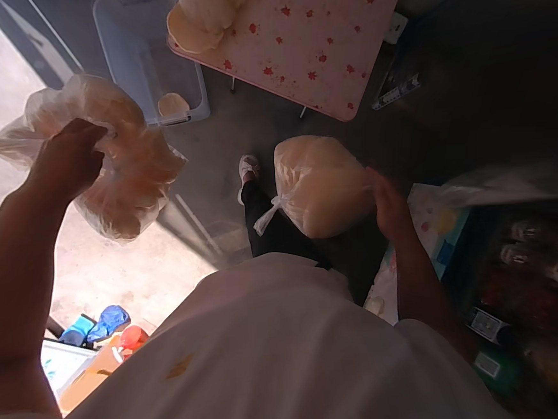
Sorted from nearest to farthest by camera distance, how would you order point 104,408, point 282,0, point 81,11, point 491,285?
point 104,408 < point 282,0 < point 491,285 < point 81,11

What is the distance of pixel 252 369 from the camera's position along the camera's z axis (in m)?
0.21

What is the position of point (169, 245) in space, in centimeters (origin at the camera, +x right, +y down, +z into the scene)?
(-58.8, 19.3, 127.9)

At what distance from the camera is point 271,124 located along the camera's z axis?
1192 millimetres

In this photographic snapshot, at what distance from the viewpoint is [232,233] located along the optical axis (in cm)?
130.1

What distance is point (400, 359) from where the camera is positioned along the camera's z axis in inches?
8.58

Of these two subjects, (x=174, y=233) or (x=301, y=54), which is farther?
(x=174, y=233)

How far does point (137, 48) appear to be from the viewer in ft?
3.42

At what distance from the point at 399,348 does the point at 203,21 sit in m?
0.83

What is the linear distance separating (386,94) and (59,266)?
1.81 m

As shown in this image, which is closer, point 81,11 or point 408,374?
point 408,374

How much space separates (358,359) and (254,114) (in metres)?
1.16

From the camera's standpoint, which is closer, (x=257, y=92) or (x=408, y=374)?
(x=408, y=374)

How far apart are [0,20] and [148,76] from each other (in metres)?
0.67

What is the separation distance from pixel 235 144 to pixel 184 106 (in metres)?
0.29

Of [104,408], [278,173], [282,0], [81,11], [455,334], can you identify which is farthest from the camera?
[81,11]

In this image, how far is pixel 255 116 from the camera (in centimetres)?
118.2

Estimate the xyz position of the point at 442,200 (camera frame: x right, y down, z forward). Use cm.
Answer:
(64.2, -3.6, 93.4)

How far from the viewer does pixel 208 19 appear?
643 mm

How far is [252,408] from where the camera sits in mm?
183

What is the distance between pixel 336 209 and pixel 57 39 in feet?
4.95

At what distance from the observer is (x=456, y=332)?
376mm

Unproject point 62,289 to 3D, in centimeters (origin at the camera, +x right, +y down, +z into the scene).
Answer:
(-111.9, 41.5, 122.8)
